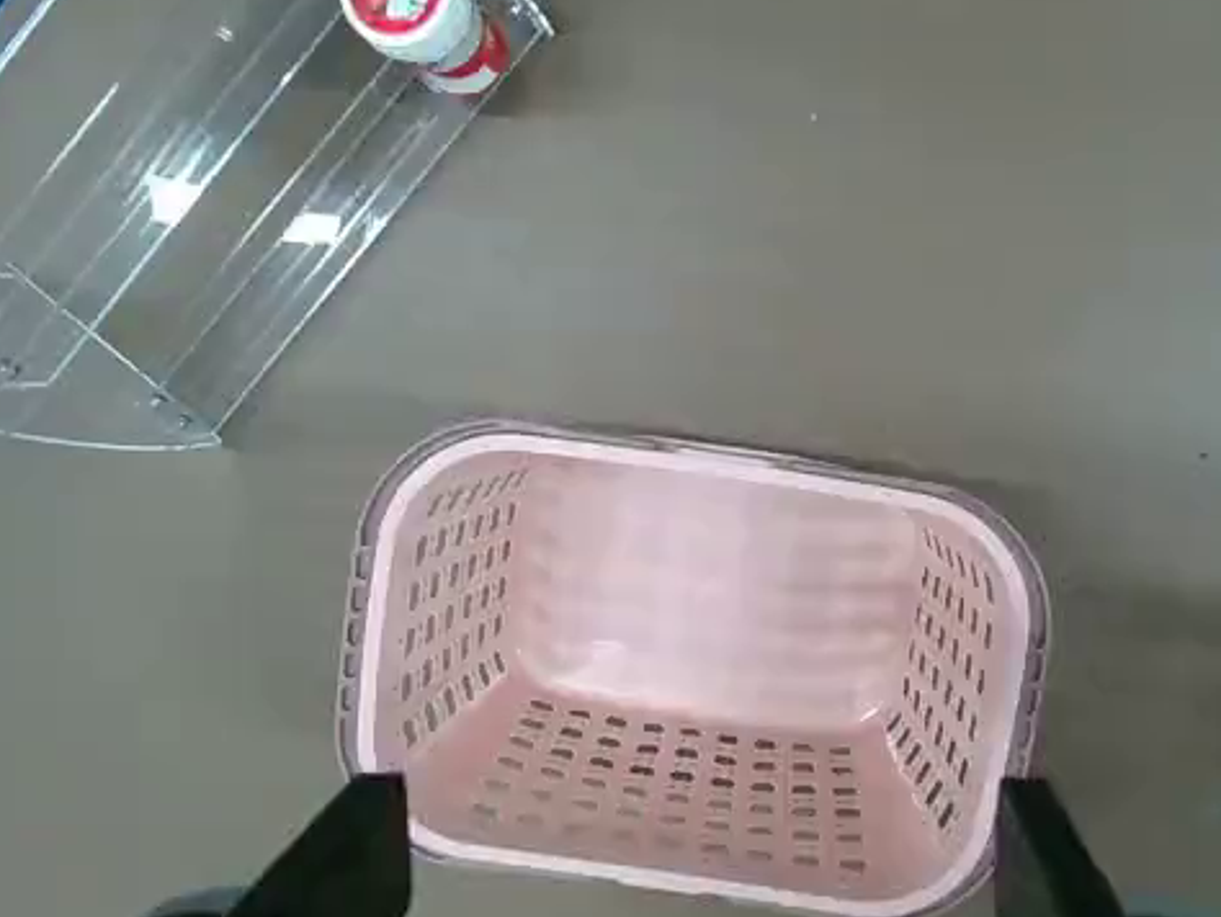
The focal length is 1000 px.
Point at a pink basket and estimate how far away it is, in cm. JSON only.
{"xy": [668, 665], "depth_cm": 60.4}
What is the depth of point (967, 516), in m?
0.423
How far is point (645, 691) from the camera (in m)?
0.605
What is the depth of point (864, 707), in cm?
60.4
